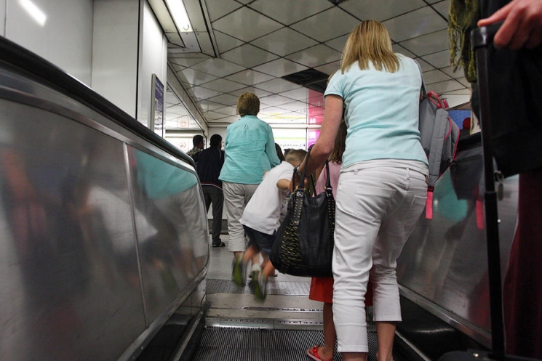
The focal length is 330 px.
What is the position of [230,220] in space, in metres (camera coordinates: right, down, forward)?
(-0.35, 0.34, 2.86)

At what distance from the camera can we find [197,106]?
8.67 m

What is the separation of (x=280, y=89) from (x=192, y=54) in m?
2.18

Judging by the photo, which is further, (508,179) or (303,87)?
(303,87)

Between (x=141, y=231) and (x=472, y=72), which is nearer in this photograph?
(x=472, y=72)

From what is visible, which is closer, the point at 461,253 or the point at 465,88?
the point at 461,253

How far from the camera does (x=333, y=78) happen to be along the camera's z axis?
1.25 meters

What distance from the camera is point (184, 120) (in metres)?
9.72

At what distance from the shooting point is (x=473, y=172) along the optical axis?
1375mm

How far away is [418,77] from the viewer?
47.8 inches

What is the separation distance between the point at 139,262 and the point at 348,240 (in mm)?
657

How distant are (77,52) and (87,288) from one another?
352 centimetres

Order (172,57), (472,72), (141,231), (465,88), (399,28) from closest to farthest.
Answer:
(472,72)
(141,231)
(399,28)
(172,57)
(465,88)

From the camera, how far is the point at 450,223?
1.53 m

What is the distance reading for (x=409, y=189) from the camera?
1.10 metres

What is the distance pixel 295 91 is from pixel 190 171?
5511 mm

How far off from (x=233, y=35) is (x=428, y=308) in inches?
171

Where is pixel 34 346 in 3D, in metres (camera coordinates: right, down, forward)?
(-0.38, 0.27, 0.53)

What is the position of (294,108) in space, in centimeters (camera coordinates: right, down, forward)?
(59, -183, 849)

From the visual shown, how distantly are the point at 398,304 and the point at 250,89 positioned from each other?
20.9 ft

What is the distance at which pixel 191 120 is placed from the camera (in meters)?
9.50

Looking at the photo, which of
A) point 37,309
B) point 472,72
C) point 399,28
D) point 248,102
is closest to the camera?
point 37,309

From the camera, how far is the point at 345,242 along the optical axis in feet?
3.59
